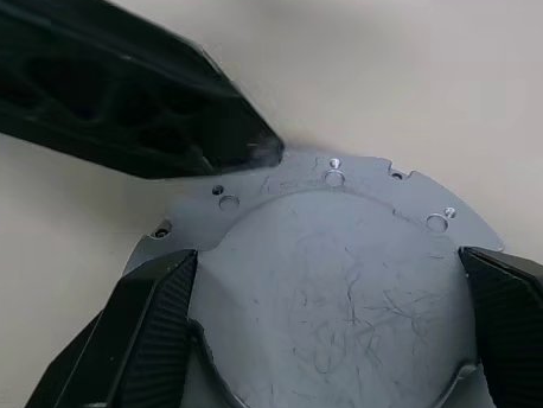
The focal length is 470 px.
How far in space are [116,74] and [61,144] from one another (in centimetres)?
2.2

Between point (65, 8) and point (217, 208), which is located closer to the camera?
point (65, 8)

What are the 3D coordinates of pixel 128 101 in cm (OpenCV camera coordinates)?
(-2.5, -1.8, 8.2)

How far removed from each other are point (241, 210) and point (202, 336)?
0.101 ft

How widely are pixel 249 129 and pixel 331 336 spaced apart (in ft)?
0.161

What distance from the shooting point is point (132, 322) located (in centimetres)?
6.5

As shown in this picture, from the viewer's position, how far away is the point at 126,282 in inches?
2.92

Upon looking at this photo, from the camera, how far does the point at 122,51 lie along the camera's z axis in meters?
0.071

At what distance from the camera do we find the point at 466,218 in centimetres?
10.8

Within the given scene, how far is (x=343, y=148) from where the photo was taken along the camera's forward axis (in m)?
0.149

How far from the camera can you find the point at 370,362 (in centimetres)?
8.5

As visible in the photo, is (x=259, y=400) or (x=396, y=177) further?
(x=396, y=177)

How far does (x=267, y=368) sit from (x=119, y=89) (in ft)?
0.180

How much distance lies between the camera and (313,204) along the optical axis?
0.104 metres

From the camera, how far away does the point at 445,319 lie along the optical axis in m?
0.090

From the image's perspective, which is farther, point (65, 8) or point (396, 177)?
point (396, 177)

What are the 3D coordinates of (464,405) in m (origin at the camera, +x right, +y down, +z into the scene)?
(0.035, 0.036, 0.083)

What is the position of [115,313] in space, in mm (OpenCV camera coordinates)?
(-22, 16, 67)

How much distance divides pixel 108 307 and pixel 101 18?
4.3 centimetres

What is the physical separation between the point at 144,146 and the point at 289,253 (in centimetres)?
3.8

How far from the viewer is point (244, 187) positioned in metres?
0.111
